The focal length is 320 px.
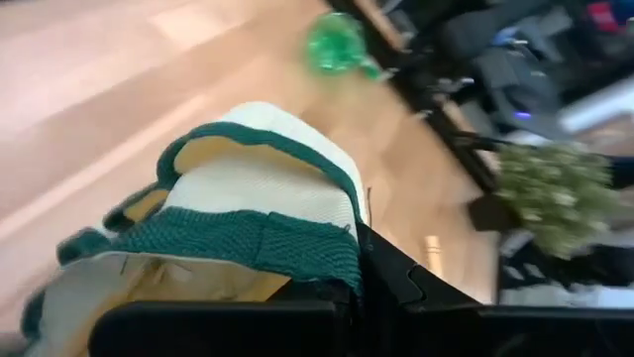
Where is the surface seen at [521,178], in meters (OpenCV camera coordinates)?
(0.331, -0.004, 0.523)

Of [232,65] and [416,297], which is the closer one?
[416,297]

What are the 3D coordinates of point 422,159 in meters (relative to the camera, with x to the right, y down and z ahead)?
(0.195, -0.043, 0.609)

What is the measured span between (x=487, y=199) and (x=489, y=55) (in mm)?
575

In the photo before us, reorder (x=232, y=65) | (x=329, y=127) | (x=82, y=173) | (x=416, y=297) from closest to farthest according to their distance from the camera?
1. (x=416, y=297)
2. (x=82, y=173)
3. (x=232, y=65)
4. (x=329, y=127)

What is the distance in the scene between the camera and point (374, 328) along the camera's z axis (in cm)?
7.7

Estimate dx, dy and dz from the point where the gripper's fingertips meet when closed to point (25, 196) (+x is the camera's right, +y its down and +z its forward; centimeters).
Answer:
(-22.4, -0.8, 12.1)

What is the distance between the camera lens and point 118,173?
10.80 inches

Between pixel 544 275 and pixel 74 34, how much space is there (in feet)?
3.252

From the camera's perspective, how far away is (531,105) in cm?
94.7

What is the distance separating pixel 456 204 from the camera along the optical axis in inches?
24.49

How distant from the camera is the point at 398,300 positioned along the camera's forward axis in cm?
6.0

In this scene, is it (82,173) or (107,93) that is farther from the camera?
(107,93)

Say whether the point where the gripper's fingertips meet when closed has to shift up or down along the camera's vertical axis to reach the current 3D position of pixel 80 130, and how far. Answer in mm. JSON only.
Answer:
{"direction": "up", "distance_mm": 62}

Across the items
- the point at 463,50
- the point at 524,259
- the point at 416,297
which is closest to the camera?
the point at 416,297

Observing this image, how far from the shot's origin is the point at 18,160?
235 mm

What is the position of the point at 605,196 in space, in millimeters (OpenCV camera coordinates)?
(444, 24, 493)

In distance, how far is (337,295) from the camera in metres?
0.061

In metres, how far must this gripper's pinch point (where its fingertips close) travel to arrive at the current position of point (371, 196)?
0.370

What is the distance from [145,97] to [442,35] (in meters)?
0.495

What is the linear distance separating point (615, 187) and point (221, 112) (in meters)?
0.678

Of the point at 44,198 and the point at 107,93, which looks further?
the point at 107,93

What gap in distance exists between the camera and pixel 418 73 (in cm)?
63.0

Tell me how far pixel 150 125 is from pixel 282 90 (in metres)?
0.188

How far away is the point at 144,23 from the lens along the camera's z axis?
34.4cm

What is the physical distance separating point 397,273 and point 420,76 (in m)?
0.627

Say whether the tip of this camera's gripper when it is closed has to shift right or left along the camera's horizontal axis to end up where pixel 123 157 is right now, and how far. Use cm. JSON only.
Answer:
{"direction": "left", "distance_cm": 18.4}
